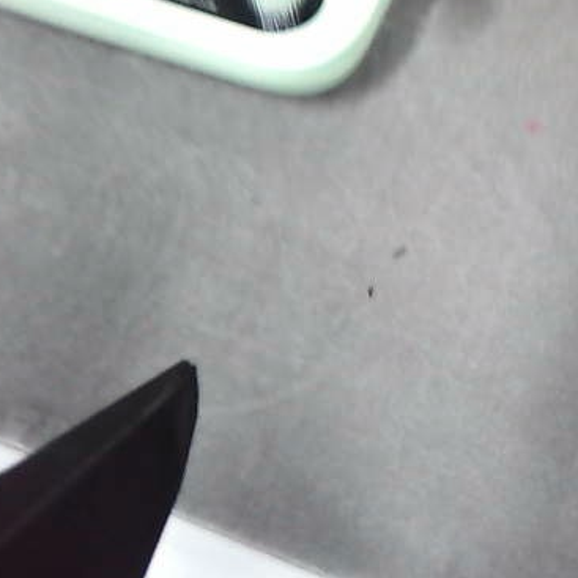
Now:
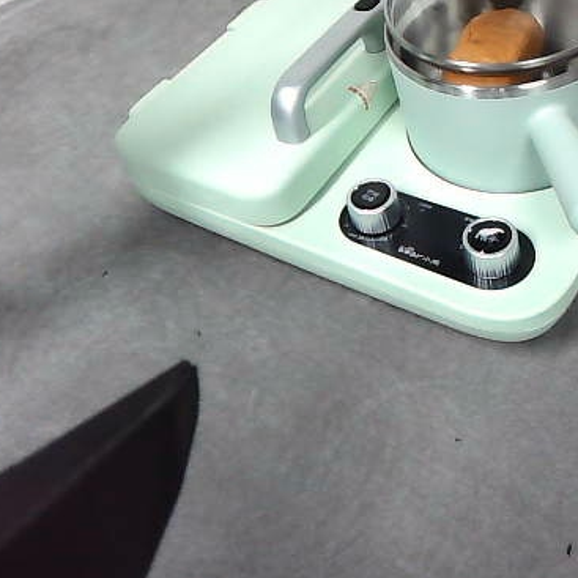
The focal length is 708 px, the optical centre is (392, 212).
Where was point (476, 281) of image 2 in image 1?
[260, 27]
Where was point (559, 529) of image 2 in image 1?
[360, 274]
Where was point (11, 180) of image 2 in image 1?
out of view
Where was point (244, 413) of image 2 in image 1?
[4, 197]
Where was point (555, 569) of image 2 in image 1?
[357, 310]
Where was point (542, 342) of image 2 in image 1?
[340, 94]
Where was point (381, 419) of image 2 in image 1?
[168, 189]
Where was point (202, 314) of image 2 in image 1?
out of view
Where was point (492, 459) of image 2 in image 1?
[291, 216]
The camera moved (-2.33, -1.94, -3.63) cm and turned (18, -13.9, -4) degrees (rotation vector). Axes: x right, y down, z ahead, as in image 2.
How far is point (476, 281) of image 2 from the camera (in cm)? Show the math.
Same point in image 1: (260, 27)
Lens distortion: small
Corrected for the turn = (260, 27) rotated by (-18, 13.9, 4) degrees = (441, 253)
Parallax in x = 441 - 476 = -35 px
Pixels from centre = 441 - 392 = 49 px
Depth = (focal length * move right - pixels from centre * move ahead) / parallax = (708 * (-2.33) - 49 * (-3.63)) / (-35) = (-1649.64 - (-177.87)) / (-35) = -1471.77 / (-35) = 42.1 cm
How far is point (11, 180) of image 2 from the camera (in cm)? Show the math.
Same point in image 1: out of view, so can't triangulate
Depth by eye ~ 65.5 cm
